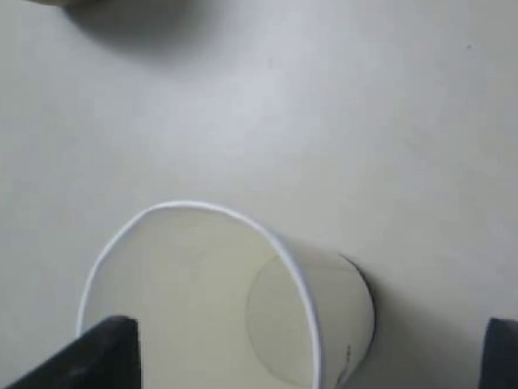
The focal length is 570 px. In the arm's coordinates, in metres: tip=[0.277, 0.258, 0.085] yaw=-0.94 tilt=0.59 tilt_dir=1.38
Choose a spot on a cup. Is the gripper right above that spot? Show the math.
Cup: pixel (254, 317)
Going straight down, the gripper lands at: (346, 343)
Error right in the image ≈ -0.065 m
Error up in the image ≈ -0.006 m (measured parallel to the ground, though from here the point appears above the landing spot)
Image right, in the arm's axes = (cos(yaw), sin(yaw)) = (cos(-0.94), sin(-0.94)) = (0.590, -0.808)
Image up, in the arm's axes = (-sin(yaw), cos(yaw)) = (0.808, 0.590)
Move = error right * image right + error up * image up = -0.065 * (0.590, -0.808) + (-0.006) * (0.808, 0.590) = (-0.043, 0.049) m
Goal = tip + move = (0.277, 0.258) + (-0.043, 0.049) = (0.234, 0.307) m
Distance to move = sqrt((-0.043)^2 + 0.049^2) = 0.065 m
Lined up (within 0.02 m)? 0.065 >= 0.02, so no
